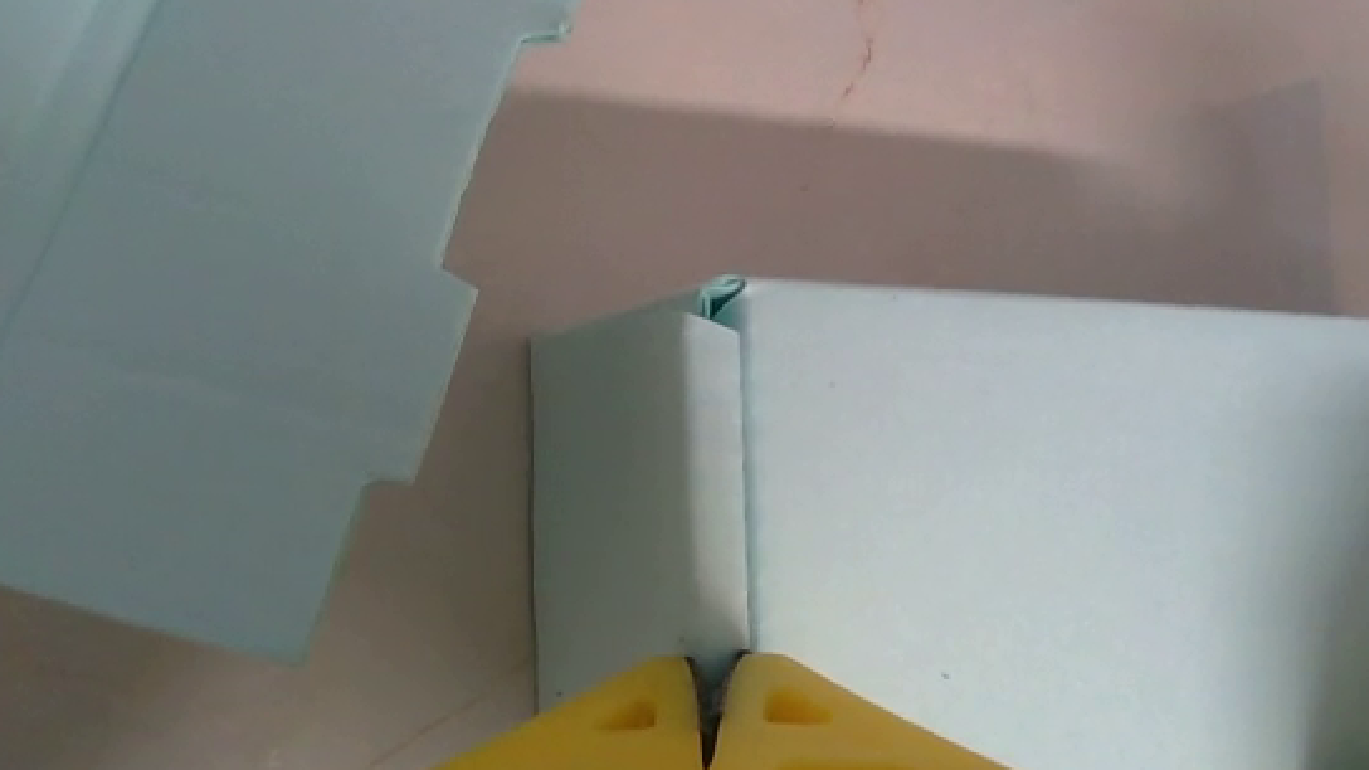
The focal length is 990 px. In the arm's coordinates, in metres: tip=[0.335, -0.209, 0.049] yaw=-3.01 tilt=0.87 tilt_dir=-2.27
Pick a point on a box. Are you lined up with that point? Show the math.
Box: pixel (1070, 552)
Spot straight below the gripper: (549, 667)
Offset right in the picture ≈ 0.053 m
Offset up in the picture ≈ 0.011 m
Picture right, in the arm's axes = (cos(yaw), sin(yaw)) = (cos(-3.01), sin(-3.01)) = (-0.991, -0.131)
Picture up, in the arm's axes = (-sin(yaw), cos(yaw)) = (0.131, -0.991)
Move = offset right · picture right + offset up · picture up = 0.053 · (-0.991, -0.131) + 0.011 · (0.131, -0.991) = (-0.051, -0.018) m
New position = tip + move = (0.335, -0.209) + (-0.051, -0.018) = (0.284, -0.227) m
Length of the move = √((-0.051)² + (-0.018)²) = 0.054 m
Lined up (within 0.02 m)? 0.054 ≥ 0.02, so no
